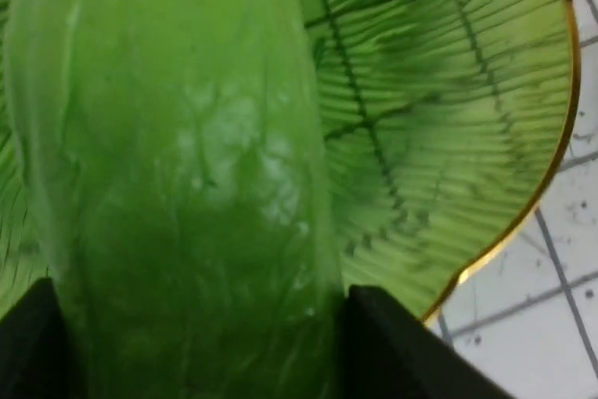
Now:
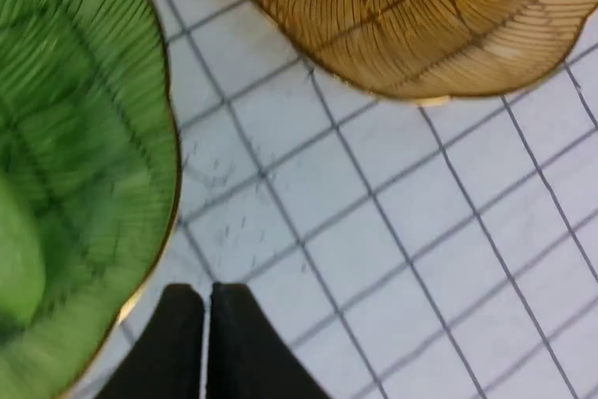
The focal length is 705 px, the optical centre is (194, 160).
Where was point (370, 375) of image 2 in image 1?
out of view
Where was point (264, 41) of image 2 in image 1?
out of view
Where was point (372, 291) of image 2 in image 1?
out of view
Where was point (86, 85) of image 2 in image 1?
out of view
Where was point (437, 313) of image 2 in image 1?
out of view
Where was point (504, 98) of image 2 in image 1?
out of view
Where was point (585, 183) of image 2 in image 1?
out of view
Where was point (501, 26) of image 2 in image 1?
out of view
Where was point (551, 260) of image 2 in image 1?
out of view
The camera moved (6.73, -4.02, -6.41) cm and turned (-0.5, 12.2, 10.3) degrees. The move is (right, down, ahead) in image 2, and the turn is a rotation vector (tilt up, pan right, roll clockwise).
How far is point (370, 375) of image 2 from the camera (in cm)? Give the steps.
Match in image 1: out of view, so can't triangulate
Depth ~ 36.0 cm
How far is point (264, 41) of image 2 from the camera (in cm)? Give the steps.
Match in image 1: out of view, so can't triangulate
Depth ~ 36.2 cm
